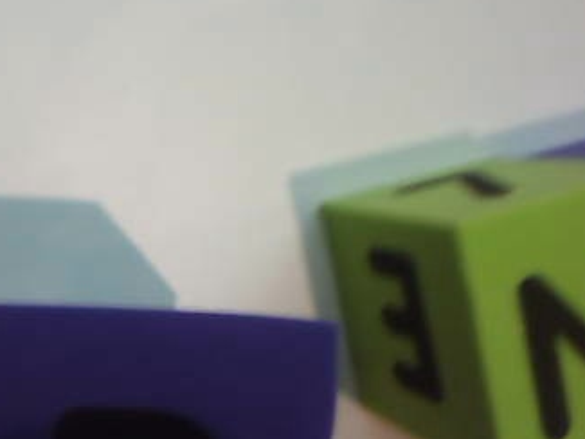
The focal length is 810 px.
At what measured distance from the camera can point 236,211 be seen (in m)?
0.182

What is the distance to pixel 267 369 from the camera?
9.8 centimetres

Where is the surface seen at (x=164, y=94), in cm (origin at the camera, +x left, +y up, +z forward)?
(2.7, 2.7, 17.3)

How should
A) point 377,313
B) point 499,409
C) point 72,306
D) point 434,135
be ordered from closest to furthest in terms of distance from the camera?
point 72,306 < point 499,409 < point 377,313 < point 434,135

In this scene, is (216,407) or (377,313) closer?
(216,407)

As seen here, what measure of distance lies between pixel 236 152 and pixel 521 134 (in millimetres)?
77

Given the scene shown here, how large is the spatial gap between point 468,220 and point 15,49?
0.093 m

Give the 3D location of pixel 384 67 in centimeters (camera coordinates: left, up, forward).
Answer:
(-2.2, 3.6, 19.6)

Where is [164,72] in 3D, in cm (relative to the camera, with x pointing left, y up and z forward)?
(2.7, 3.2, 17.2)

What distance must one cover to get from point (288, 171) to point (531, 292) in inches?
2.33

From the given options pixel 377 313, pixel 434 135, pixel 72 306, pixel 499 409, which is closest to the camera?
pixel 72 306

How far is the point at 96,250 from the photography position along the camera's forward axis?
169mm

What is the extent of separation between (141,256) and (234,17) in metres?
0.057

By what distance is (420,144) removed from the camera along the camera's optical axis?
0.202 metres

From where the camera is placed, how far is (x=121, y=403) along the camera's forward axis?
0.305 ft

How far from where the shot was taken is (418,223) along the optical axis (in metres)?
0.157

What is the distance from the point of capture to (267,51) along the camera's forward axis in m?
0.182

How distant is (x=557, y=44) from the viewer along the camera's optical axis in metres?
0.217

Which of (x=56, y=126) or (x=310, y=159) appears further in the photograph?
(x=310, y=159)

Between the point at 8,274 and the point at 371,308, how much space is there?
77 millimetres

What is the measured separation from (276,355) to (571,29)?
15.5cm

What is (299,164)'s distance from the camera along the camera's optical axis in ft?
0.617

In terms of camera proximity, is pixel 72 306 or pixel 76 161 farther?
pixel 76 161
